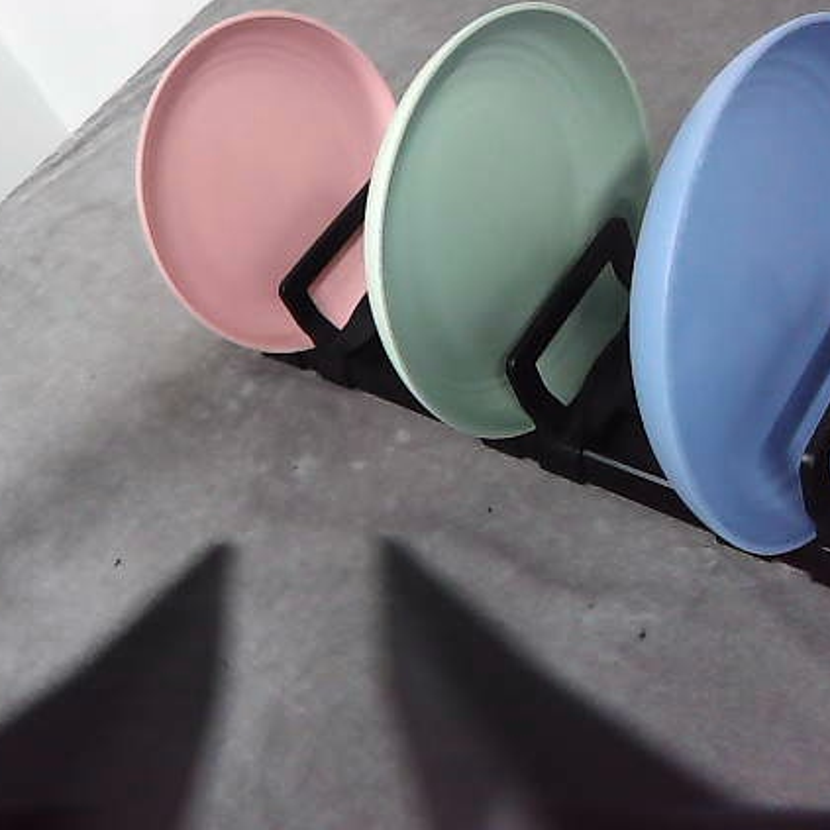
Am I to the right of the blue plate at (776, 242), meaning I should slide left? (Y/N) N.
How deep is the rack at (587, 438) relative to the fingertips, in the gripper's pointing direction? About 28.5 cm.
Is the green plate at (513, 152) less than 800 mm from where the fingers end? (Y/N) Y.
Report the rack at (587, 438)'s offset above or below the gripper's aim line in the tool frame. Down by 12.3 cm.
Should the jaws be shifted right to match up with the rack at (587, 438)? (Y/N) Y.
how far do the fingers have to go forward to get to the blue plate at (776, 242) About 24.9 cm.
